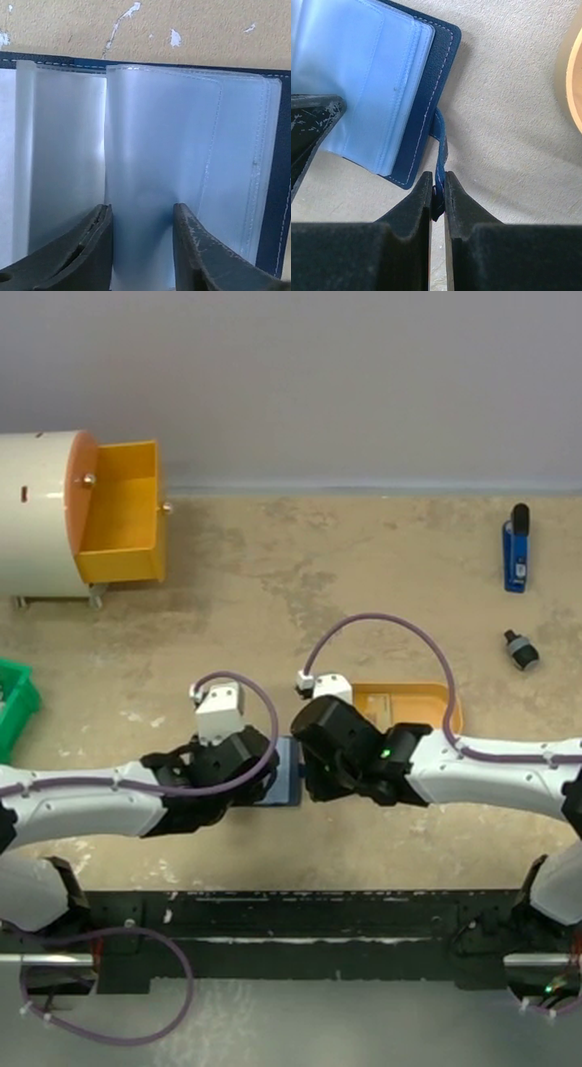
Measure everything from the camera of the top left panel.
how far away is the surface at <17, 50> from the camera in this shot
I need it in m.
about 0.141 m
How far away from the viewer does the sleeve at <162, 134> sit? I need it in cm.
about 13.8 cm
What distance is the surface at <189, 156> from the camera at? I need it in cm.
about 14.3 cm
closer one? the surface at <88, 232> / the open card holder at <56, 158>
the surface at <88, 232>
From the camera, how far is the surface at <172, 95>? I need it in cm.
about 13.6 cm
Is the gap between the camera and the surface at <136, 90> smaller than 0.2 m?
yes
